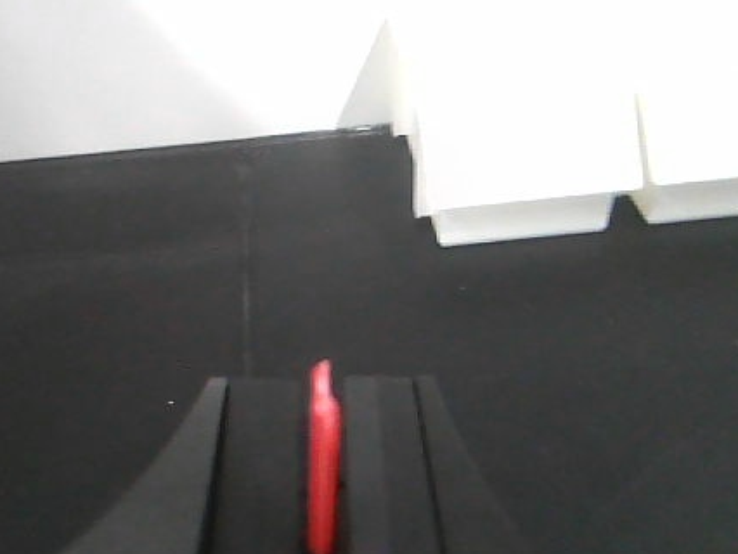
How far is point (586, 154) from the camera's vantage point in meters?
0.637

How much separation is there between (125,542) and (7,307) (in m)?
0.600

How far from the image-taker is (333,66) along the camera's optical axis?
0.782 meters

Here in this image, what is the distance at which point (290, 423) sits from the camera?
4.13 inches

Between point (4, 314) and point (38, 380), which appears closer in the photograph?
point (38, 380)

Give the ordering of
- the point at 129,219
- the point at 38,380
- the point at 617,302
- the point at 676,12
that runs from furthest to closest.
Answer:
the point at 676,12, the point at 129,219, the point at 617,302, the point at 38,380

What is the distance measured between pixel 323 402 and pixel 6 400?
1.669 feet

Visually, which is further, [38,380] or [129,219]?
[129,219]

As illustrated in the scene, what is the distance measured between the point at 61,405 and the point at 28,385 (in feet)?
0.111

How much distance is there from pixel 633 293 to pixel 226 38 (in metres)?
0.409

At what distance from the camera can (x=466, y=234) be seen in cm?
65.8

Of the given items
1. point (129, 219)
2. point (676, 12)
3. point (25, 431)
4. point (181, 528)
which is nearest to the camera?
point (181, 528)

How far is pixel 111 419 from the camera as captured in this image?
1.767 ft

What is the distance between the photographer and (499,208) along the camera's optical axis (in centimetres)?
64.1

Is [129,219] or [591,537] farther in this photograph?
[129,219]

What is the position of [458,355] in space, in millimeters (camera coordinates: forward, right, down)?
(570, 58, 52)

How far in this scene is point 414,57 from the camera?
27.00 inches

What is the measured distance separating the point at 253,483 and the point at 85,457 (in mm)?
457

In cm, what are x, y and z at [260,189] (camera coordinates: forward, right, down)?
(73.8, -9.4, -7.6)

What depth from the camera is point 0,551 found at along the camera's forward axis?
0.469 m

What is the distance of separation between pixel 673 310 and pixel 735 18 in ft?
1.018

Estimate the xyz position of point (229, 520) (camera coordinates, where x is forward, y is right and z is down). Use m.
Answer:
(0.091, -0.015, 0.025)

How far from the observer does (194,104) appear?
788 millimetres
